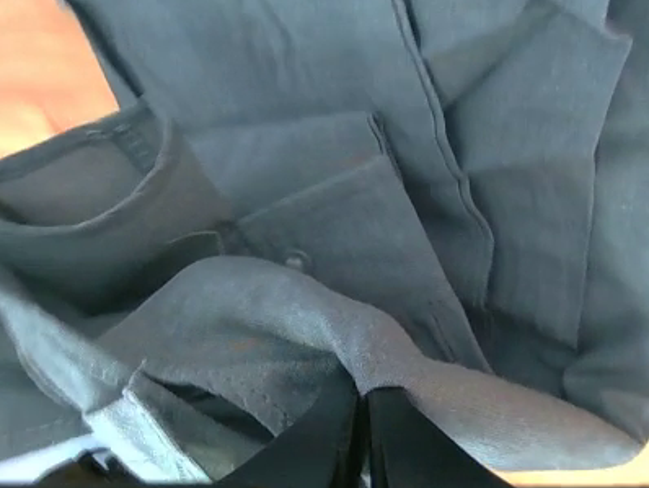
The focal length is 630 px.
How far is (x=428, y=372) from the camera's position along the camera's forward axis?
126mm

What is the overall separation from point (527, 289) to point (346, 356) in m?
0.106

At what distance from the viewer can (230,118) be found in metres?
0.263

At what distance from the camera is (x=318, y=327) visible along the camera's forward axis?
0.145 meters

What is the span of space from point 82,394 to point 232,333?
40 millimetres

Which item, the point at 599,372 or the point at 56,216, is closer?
the point at 599,372

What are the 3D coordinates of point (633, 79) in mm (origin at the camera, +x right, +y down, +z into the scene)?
(79, -42, 157)

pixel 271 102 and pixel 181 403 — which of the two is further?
pixel 271 102

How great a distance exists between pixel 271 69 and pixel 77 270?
99 millimetres

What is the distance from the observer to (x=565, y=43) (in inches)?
6.46

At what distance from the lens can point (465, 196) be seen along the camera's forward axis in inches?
8.25

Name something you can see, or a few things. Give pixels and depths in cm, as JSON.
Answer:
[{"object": "grey garment", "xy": [395, 372], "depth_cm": 12.0}]

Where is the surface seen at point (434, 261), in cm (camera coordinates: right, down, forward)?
(3.8, 0.6, 21.3)

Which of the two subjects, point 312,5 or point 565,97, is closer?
point 565,97

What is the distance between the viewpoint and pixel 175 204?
227 millimetres

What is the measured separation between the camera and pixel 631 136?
16.5cm

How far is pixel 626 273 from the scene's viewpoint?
7.22 inches

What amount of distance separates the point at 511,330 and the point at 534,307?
0.051 ft
